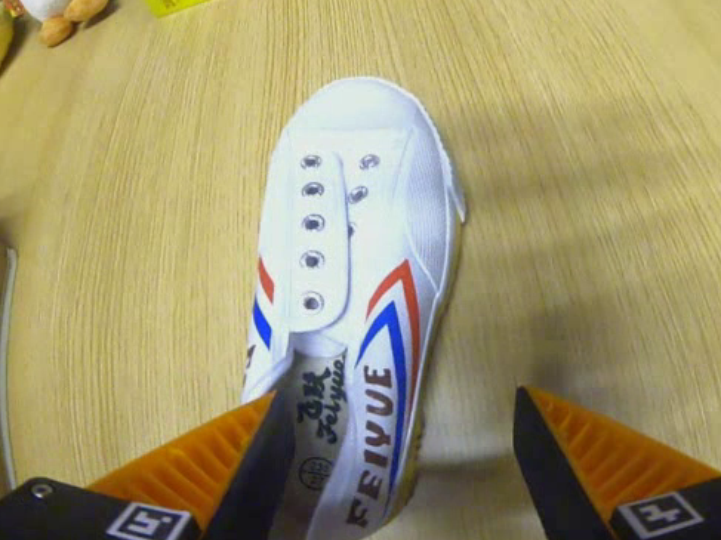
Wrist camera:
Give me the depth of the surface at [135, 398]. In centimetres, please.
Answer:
24 centimetres.
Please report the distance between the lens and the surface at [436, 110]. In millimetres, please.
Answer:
255 millimetres.
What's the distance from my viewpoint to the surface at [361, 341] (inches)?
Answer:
6 inches.
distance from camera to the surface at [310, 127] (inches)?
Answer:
8 inches.
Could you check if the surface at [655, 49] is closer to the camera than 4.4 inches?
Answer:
No.
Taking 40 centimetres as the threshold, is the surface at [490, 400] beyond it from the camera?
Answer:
No.
